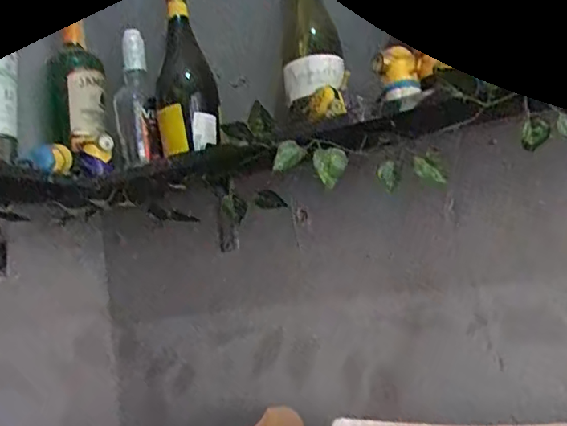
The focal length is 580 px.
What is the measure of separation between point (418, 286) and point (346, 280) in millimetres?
100

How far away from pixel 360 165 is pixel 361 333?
0.764 ft

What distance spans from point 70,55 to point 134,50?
107 mm

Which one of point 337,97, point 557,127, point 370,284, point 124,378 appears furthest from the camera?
point 124,378

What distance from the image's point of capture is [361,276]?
0.788 metres

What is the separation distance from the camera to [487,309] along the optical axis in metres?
0.723

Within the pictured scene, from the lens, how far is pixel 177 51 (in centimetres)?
85.1

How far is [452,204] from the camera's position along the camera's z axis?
72.2cm

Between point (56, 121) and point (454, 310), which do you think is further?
point (56, 121)

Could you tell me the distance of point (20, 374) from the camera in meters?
1.010

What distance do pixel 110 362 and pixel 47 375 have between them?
0.404ft

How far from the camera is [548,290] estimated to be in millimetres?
699

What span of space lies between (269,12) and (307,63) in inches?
7.54

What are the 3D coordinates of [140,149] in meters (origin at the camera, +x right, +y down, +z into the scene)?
(-0.215, -0.096, 0.866)

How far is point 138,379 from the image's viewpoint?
1028 millimetres

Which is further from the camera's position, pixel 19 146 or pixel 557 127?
pixel 19 146

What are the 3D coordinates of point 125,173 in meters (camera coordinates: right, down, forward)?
(-0.235, -0.059, 0.862)

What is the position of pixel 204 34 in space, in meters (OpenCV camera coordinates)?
(-0.118, -0.265, 0.859)

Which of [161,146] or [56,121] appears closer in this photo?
[161,146]

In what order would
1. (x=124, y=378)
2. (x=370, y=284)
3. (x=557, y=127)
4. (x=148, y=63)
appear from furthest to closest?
(x=124, y=378) > (x=148, y=63) > (x=370, y=284) > (x=557, y=127)

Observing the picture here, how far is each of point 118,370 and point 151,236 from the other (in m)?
0.293

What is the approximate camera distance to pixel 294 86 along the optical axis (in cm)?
76.2

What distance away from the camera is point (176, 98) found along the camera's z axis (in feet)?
2.739
